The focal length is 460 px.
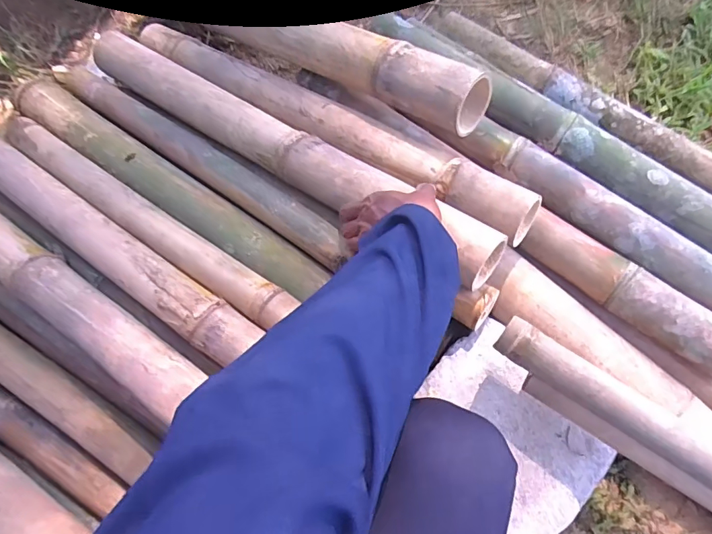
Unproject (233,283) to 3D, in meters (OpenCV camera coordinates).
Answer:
(-0.139, 0.019, 0.539)

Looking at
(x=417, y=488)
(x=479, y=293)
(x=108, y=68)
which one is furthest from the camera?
(x=108, y=68)

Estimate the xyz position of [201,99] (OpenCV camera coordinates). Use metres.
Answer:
(-0.206, -0.224, 0.631)

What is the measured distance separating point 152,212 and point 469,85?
411 mm

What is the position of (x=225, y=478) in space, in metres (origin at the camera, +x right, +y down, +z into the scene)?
(-0.050, 0.082, 0.181)

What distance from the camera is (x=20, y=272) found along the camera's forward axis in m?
0.55

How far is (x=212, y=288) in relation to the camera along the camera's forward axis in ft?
1.80

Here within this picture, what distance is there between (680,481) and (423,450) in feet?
0.93

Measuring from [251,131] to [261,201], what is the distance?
0.306ft

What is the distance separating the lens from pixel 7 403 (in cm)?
61.0

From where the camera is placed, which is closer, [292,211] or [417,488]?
[417,488]

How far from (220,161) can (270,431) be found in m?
0.49

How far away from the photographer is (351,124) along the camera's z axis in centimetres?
58.7

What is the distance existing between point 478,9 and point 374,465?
810 mm

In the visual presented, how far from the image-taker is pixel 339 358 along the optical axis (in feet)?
0.85

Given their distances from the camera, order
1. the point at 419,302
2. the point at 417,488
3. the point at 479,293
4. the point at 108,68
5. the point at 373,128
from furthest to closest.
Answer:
the point at 108,68 > the point at 373,128 > the point at 479,293 > the point at 419,302 > the point at 417,488

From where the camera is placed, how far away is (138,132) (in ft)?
2.19

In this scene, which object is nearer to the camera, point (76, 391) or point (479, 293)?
point (479, 293)

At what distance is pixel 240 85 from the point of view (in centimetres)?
66.2

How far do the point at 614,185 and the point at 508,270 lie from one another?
17.8 centimetres

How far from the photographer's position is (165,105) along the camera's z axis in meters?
0.69

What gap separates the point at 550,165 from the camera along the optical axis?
570 millimetres

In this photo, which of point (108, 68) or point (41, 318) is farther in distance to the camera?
point (108, 68)
